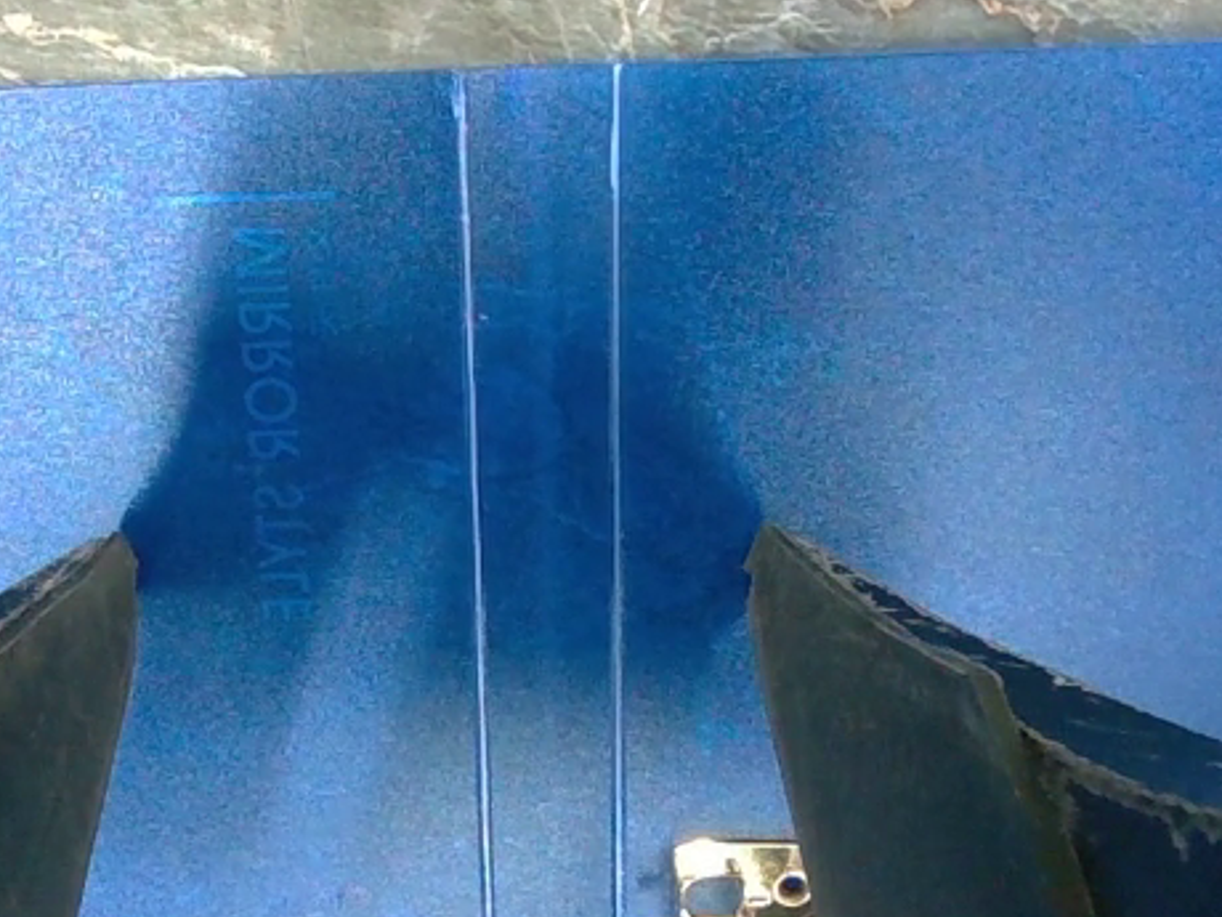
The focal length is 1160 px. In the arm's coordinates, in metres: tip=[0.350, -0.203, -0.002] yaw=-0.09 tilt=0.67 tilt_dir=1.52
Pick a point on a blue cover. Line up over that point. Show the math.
Blue cover: pixel (1077, 320)
Spot straight below the gripper: (444, 566)
Gap right in the image ≈ 0.076 m
Gap up in the image ≈ 0.032 m
Image right, in the arm's axes = (cos(yaw), sin(yaw)) = (cos(-0.09), sin(-0.09)) = (0.996, -0.090)
Image up, in the arm's axes = (-sin(yaw), cos(yaw)) = (0.090, 0.996)
Move = gap right * image right + gap up * image up = 0.076 * (0.996, -0.090) + 0.032 * (0.090, 0.996) = (0.079, 0.025) m
Goal = tip + move = (0.350, -0.203) + (0.079, 0.025) = (0.429, -0.178) m
Length of the move = sqrt(0.079^2 + 0.025^2) = 0.083 m
Already lined up (within 0.02 m)? 0.083 >= 0.02, so no
